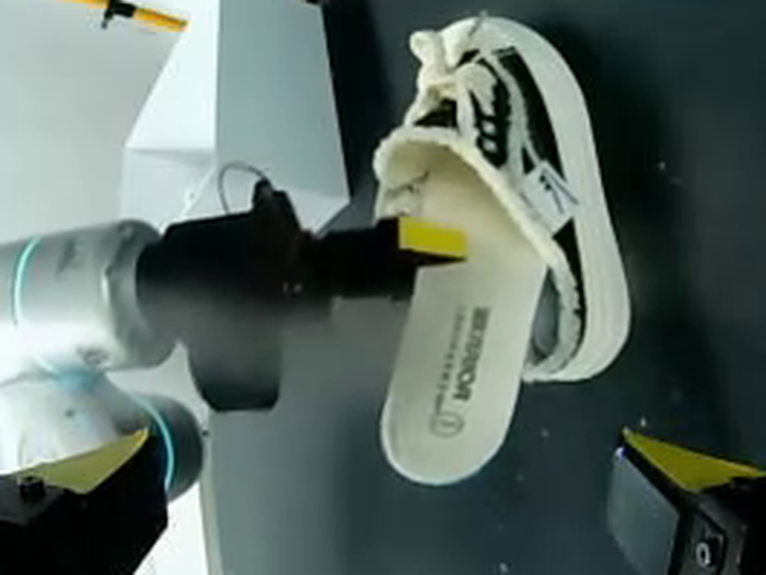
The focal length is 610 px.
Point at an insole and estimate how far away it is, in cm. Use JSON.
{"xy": [449, 411], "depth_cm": 28.7}
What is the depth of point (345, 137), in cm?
61.7
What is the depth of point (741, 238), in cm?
27.7
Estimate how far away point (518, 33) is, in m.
0.381
